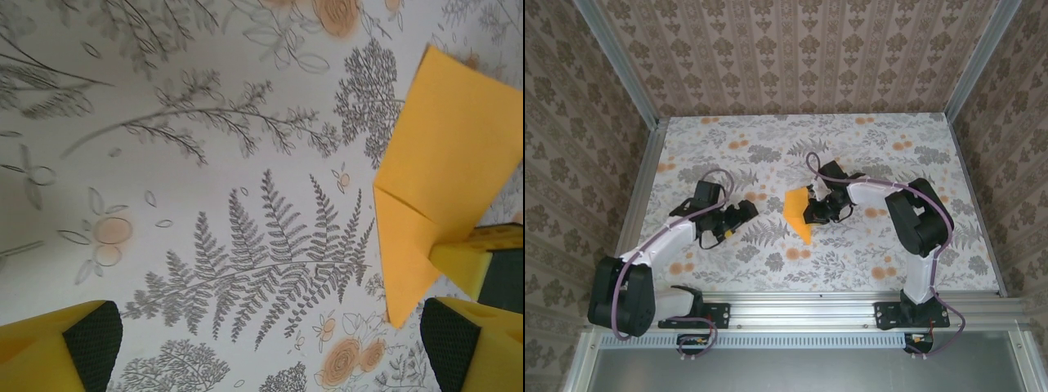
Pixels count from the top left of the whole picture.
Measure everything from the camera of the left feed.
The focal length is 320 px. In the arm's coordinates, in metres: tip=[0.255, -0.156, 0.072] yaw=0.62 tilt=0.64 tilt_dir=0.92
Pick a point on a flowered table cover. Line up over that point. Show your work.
Flowered table cover: at (246, 246)
Going straight down, the gripper lands at: (190, 245)
Gap right in the picture ≈ 0.029 m
Gap up in the picture ≈ -0.008 m
Picture right, in the arm's axes = (cos(yaw), sin(yaw)) = (cos(0.62), sin(0.62)) = (0.814, 0.581)
Picture up, in the arm's axes = (-sin(yaw), cos(yaw)) = (-0.581, 0.814)
Move = gap right × picture right + gap up × picture up = 0.029 × (0.814, 0.581) + (-0.008) × (-0.581, 0.814) = (0.028, 0.010) m
New position = tip + move = (0.255, -0.156) + (0.028, 0.010) = (0.283, -0.146) m
Distance to move = √(0.028² + 0.010²) = 0.030 m
Lined up before the move (within 0.02 m)? 0.030 ≥ 0.02, so no
